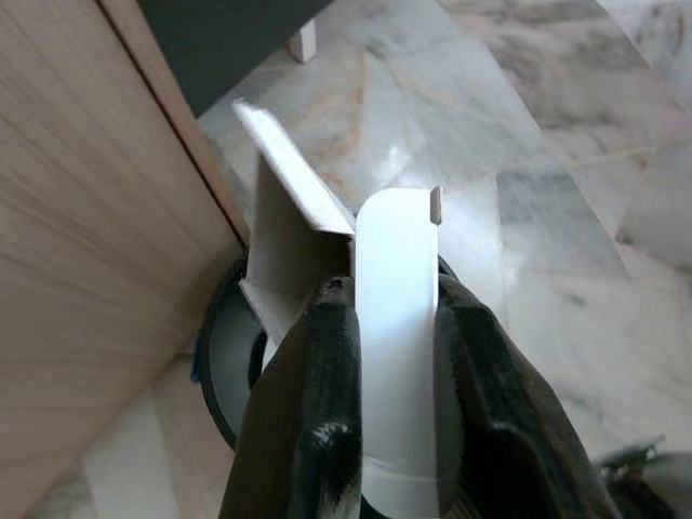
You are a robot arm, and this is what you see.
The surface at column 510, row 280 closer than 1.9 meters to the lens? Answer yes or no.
Yes.
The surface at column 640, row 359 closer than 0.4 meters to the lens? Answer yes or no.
No.
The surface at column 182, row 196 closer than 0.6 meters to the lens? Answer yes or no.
Yes.
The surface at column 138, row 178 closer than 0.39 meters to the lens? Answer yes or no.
Yes.
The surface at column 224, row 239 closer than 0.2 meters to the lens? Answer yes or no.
No.
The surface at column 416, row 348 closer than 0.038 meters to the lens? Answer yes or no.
No.
